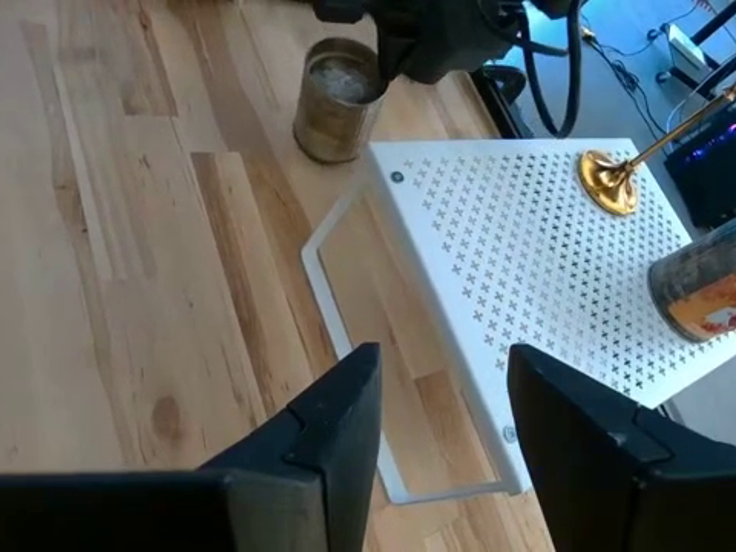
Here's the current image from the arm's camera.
the surface at (644,126) depth (from camera)	270.6 centimetres
the surface at (249,227) rearward offset from the surface at (414,264)	13.7 centimetres
3D distance between the surface at (249,227) and the surface at (293,305)	8.0 centimetres
measured depth of the surface at (293,305)	42.5 centimetres
